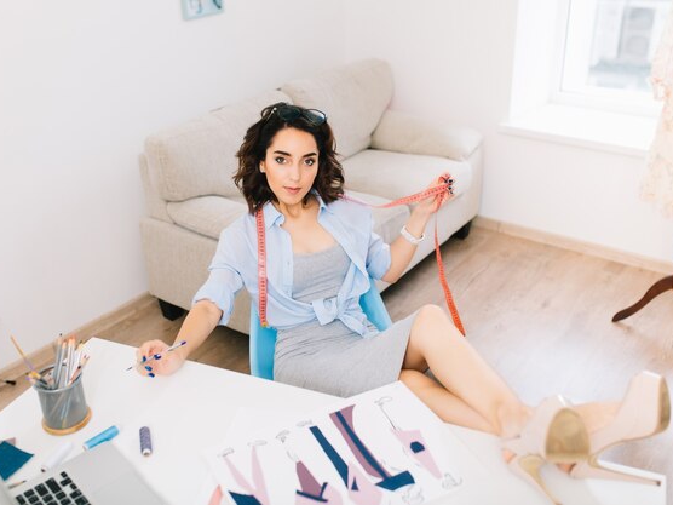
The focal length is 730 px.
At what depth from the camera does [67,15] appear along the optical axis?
2.58 meters

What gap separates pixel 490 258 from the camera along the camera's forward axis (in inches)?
137

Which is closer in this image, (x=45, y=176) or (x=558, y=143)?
(x=45, y=176)

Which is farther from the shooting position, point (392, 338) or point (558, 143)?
point (558, 143)

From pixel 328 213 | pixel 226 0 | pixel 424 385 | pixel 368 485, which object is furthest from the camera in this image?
pixel 226 0

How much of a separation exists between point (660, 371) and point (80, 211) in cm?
224

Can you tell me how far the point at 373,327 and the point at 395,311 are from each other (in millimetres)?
1098

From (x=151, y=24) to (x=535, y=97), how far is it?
1.94 m

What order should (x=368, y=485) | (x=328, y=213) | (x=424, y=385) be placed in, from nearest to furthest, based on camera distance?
(x=368, y=485)
(x=424, y=385)
(x=328, y=213)

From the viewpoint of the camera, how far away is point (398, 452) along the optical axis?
129 centimetres

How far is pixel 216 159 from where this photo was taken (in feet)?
9.24

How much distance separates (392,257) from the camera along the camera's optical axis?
198 cm

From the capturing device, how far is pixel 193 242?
273 centimetres

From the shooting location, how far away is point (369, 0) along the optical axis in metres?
3.81

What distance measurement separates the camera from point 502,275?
3.33 metres

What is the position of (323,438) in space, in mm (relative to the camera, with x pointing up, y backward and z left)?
(-338, -1319, 23)

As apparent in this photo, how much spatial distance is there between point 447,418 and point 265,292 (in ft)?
1.95

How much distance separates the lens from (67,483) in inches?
49.9

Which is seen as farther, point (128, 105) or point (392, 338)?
point (128, 105)

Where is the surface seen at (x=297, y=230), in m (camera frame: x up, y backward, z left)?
(0.06, -1.88, 0.10)

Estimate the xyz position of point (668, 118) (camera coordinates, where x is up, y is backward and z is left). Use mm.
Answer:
(443, -2419, -1096)

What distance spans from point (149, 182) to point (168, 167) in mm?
163

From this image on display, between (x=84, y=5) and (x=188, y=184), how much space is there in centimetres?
74
